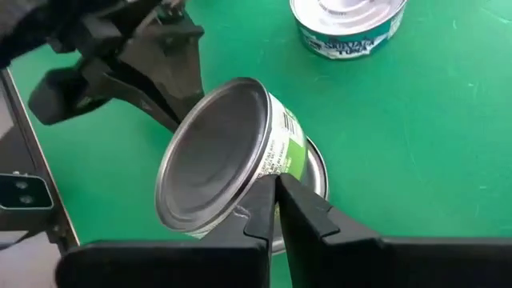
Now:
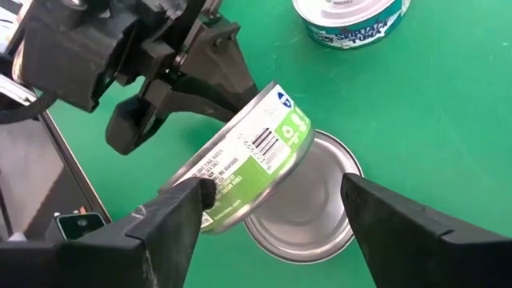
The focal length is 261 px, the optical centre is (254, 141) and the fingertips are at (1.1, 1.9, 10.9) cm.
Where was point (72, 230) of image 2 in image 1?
[9, 193]
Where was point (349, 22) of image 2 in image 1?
[339, 33]
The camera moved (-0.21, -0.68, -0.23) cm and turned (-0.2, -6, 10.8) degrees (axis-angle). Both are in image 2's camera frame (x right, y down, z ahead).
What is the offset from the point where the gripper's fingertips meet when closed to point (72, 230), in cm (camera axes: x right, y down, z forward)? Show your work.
Match in image 1: (9, 193)
Lens distortion: small
Corrected for the turn = (9, 193) rotated by (0.2, 6, -10.8) degrees = (68, 227)
Disparity in x = 68 - 72 = -4 px, too small to triangulate
Estimated depth: about 25.0 cm
Right of the camera: about -17.7 cm
Down from the camera: about 8.7 cm
From the fingertips = (right, down, depth) - fingertips = (-17.7, 8.7, 25.0) - (1.1, 1.9, 10.9) = (-18.8, 6.8, 14.1) cm
Between the fingers? no
